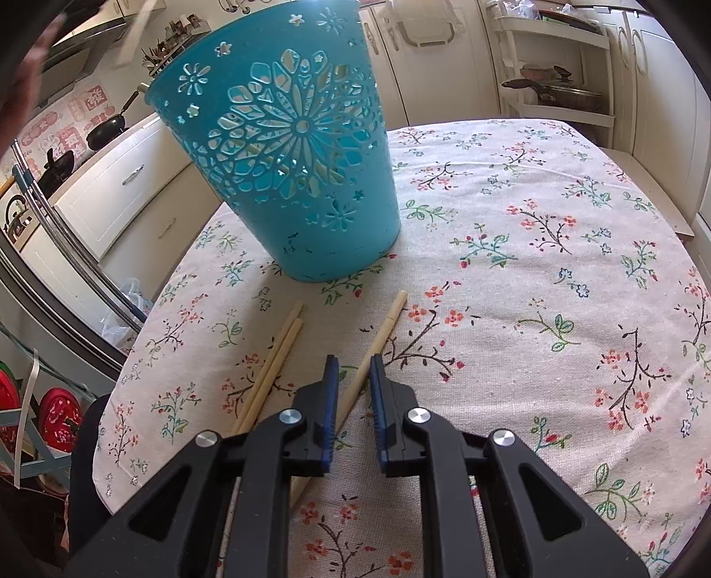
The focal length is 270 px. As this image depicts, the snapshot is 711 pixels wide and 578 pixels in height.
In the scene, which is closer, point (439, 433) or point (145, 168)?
point (439, 433)

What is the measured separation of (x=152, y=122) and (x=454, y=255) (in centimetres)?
148.5

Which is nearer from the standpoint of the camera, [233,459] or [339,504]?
[233,459]

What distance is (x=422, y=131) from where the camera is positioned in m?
0.298

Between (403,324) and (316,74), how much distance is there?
0.129 m

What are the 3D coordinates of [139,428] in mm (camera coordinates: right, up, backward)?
(-169, -102, -144)

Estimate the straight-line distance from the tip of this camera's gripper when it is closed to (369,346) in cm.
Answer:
1.6

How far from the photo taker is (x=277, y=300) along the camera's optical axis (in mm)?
184

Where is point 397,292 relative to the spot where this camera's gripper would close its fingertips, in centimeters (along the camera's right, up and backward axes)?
(2.3, 4.0, -2.7)

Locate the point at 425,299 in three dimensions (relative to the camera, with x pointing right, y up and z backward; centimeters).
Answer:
(3.8, -0.1, -14.7)

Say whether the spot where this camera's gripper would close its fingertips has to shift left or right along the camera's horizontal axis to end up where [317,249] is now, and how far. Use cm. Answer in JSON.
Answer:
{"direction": "left", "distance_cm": 2.4}

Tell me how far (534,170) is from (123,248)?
1.331 metres

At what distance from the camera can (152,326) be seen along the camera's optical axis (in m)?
0.217

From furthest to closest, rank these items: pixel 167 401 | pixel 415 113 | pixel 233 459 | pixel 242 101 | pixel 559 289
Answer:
pixel 415 113 > pixel 167 401 > pixel 559 289 > pixel 242 101 > pixel 233 459

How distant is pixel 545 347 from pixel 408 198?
0.516 ft

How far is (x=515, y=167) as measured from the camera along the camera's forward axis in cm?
19.7

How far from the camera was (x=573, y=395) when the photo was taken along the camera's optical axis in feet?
0.279

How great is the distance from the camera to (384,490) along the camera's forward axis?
0.091m

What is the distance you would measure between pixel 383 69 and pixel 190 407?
108.7 centimetres

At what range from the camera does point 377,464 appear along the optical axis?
100 millimetres

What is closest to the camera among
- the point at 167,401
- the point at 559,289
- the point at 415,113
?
the point at 559,289

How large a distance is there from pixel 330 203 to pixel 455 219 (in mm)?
95

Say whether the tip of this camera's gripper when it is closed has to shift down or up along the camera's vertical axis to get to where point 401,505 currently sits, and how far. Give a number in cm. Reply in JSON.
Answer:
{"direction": "down", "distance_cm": 4.6}

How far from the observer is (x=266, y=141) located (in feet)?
0.331

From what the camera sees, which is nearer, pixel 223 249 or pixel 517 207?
pixel 517 207

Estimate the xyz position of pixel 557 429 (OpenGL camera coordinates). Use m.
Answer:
(0.083, -0.054, -0.080)

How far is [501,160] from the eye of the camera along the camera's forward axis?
21.1 cm
